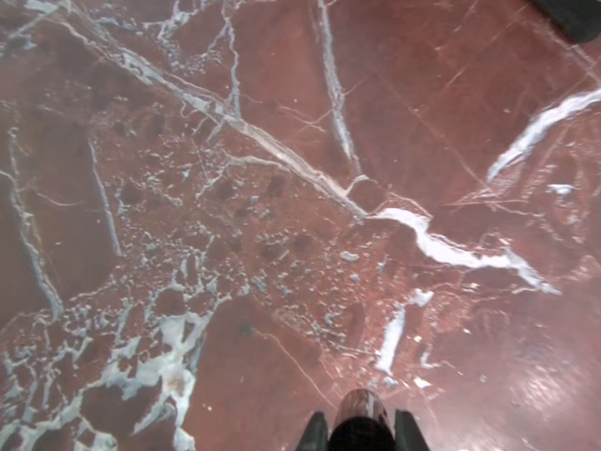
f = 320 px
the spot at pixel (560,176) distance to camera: 170 millimeters
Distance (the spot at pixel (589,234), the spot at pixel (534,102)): 84 millimeters
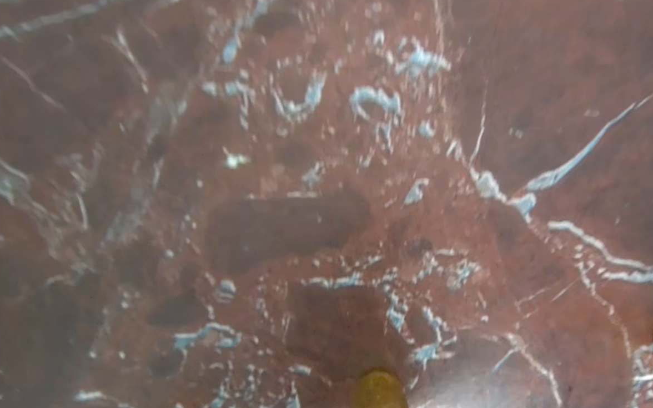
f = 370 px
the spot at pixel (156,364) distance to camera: 126 millimeters
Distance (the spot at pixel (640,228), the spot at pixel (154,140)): 164 millimeters
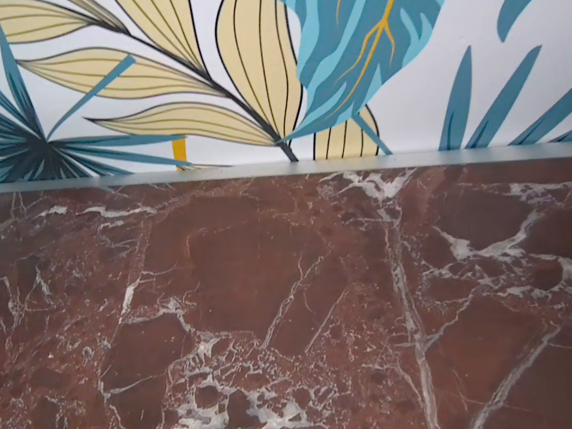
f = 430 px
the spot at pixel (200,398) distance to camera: 381 millimeters
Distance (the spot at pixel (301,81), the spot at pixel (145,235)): 246 millimeters
